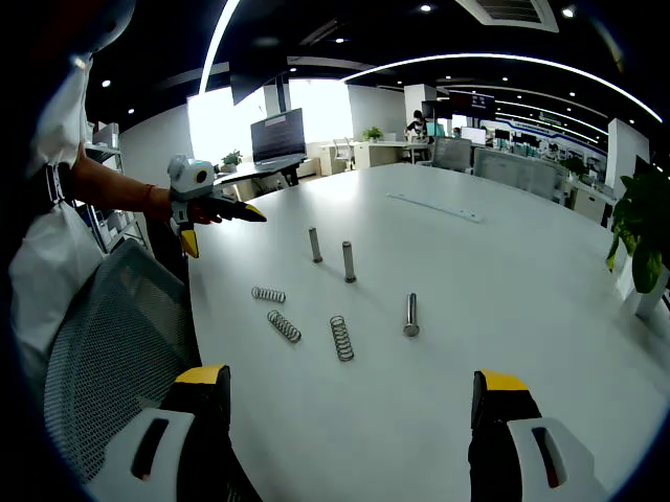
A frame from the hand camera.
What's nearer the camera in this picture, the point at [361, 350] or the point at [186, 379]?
point at [186, 379]
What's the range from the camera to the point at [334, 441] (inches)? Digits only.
5.4
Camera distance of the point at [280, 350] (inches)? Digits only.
8.6
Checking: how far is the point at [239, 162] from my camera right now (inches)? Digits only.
108.6
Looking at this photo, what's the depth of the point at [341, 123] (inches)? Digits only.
171.8
